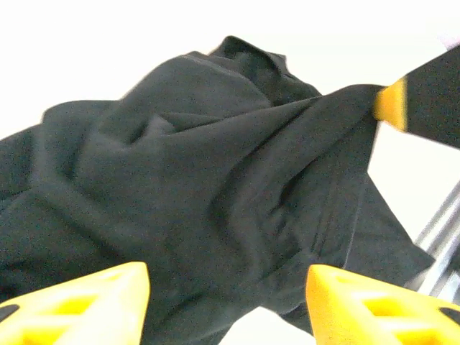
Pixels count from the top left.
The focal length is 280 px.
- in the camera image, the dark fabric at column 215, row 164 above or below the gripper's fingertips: above
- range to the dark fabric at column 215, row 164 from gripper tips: 11 centimetres
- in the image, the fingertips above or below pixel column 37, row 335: above
